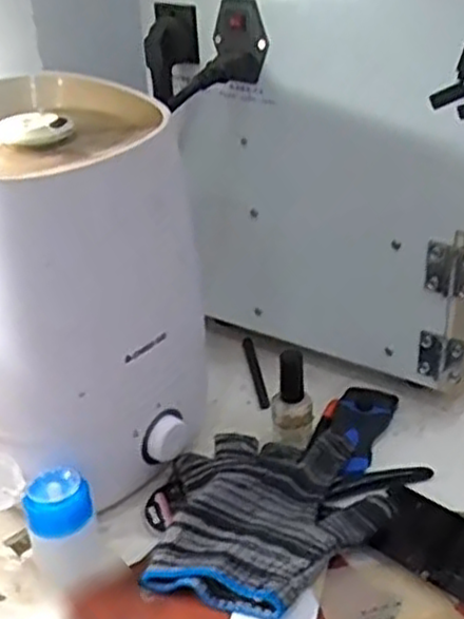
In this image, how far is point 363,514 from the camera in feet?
1.633

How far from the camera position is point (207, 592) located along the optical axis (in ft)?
1.509

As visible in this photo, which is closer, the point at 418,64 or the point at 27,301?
the point at 27,301

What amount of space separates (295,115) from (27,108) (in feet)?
0.651

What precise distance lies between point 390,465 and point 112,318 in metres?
0.241

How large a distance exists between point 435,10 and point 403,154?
95 millimetres

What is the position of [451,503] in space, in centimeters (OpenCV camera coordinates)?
(15.5, 13.6, 52.9)

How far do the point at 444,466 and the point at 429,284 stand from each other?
138 mm

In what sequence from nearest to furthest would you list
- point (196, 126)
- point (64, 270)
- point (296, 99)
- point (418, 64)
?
point (64, 270)
point (418, 64)
point (296, 99)
point (196, 126)

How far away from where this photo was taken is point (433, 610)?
17.66 inches

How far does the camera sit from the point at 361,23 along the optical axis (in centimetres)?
52.9

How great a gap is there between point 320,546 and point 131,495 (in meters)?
0.147

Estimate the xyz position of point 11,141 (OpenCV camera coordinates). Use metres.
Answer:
(-0.133, -0.101, 0.478)

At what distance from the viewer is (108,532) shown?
53.0cm

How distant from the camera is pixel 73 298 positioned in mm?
456

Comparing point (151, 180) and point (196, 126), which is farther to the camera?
point (196, 126)

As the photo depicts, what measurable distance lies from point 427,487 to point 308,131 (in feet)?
0.913

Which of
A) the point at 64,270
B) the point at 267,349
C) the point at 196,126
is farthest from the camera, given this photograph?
the point at 267,349

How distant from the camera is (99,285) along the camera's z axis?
0.464m

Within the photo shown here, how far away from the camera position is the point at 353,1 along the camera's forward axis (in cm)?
52.7

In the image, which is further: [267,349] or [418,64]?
[267,349]

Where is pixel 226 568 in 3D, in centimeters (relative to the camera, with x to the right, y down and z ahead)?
(-0.4, 15.9, 46.5)

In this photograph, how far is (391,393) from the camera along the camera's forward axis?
647 millimetres
